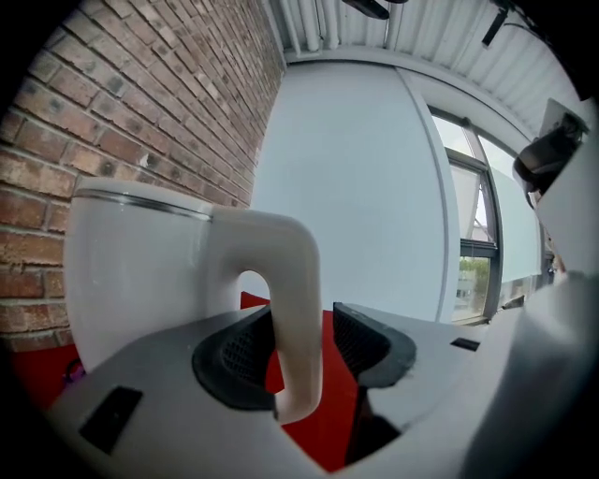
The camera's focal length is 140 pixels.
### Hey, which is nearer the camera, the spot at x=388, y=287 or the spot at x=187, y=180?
The spot at x=187, y=180.

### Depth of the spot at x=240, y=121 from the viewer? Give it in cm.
50.9 centimetres.

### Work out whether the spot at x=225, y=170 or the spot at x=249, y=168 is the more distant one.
The spot at x=249, y=168.

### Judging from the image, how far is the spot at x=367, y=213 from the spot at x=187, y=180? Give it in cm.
70.7 centimetres.

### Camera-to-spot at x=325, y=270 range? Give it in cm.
62.4 centimetres.

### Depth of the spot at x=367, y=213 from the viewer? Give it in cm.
61.5 centimetres.

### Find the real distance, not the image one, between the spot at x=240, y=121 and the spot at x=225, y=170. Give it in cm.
26.7 centimetres.

